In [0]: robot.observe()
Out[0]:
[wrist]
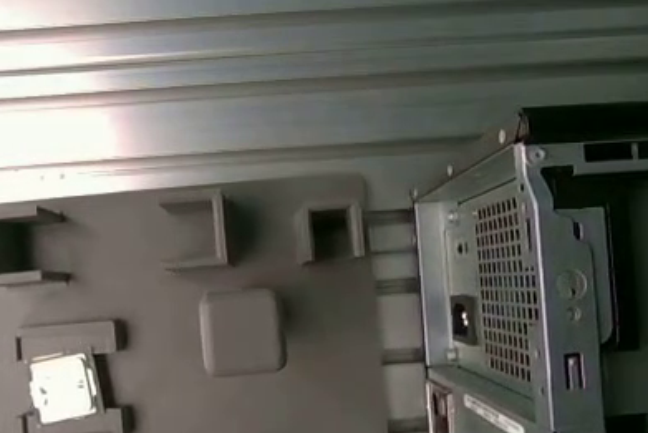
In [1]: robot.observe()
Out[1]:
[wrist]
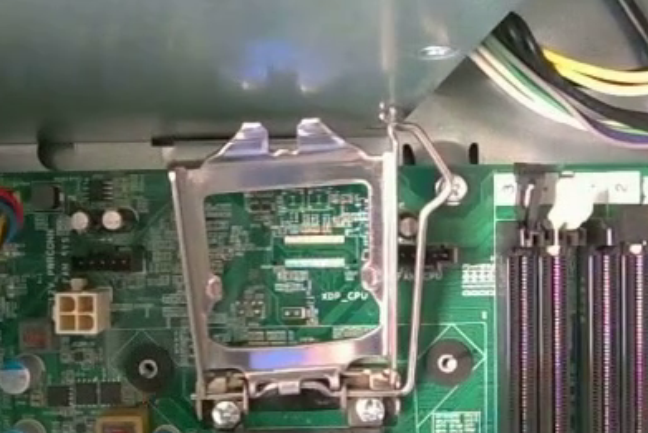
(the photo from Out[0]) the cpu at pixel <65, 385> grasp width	4 centimetres
